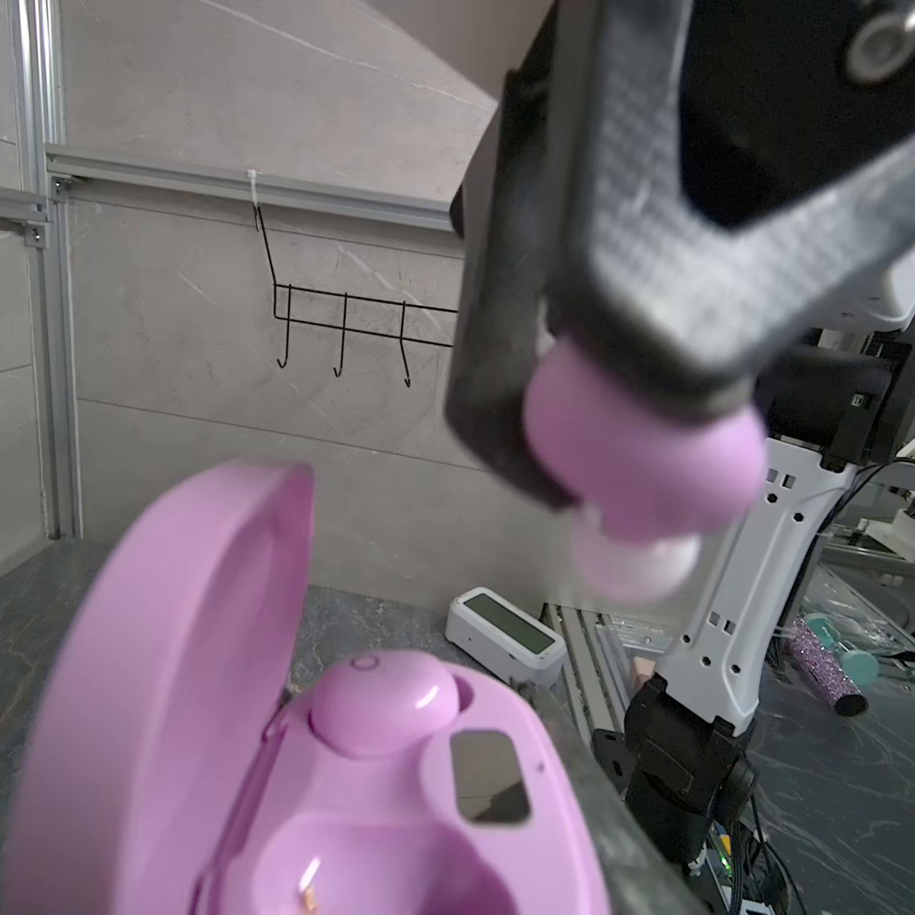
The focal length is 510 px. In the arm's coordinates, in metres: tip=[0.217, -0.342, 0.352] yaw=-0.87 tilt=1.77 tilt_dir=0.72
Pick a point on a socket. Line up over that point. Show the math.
Socket: pixel (361, 864)
Where the gripper would land: below the picture
Error right in the picture ≈ -0.007 m
Error up in the picture ≈ -0.035 m (measured in the arm's xy plane; from this camera angle, the point appears above the landing spot)
Picture right, in the arm's axes = (cos(yaw), sin(yaw)) = (cos(-0.87), sin(-0.87)) = (0.645, -0.764)
Picture up, in the arm's axes = (-sin(yaw), cos(yaw)) = (0.764, 0.645)
Move = error right × picture right + error up × picture up = -0.007 × (0.645, -0.764) + (-0.035) × (0.764, 0.645) = (-0.031, -0.017) m
Target = tip + move = (0.217, -0.342) + (-0.031, -0.017) = (0.186, -0.359) m
Distance to move = √((-0.031)² + (-0.017)²) = 0.035 m
Lined up before moving (within 0.02 m)? 0.035 ≥ 0.02, so no
